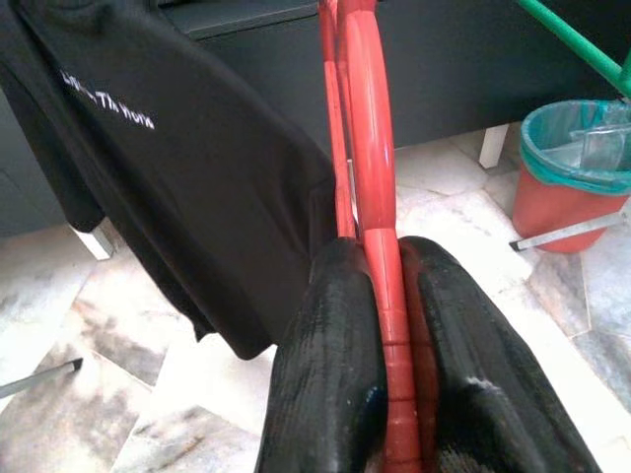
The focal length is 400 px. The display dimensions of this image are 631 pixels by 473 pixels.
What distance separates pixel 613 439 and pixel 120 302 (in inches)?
43.58

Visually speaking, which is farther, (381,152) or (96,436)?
(96,436)

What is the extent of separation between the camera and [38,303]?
3.513 ft

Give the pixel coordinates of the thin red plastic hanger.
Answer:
(365, 148)

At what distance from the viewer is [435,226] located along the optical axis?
1084 mm

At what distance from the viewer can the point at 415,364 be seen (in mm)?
71

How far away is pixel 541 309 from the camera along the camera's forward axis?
879 millimetres

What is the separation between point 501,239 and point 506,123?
0.950ft

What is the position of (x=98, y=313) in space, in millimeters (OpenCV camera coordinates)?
(-564, 205, 1025)

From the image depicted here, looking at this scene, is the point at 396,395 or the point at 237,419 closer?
the point at 396,395

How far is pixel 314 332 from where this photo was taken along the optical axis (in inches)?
2.39

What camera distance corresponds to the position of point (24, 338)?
3.283ft

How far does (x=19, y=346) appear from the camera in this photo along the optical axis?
986mm

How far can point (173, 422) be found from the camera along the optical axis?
0.813 meters

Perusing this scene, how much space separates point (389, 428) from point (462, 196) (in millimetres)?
1161

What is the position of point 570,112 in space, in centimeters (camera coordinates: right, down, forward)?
(58.8, -28.2, 91.4)

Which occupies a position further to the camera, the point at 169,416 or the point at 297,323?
the point at 169,416

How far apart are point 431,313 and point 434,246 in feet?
0.069
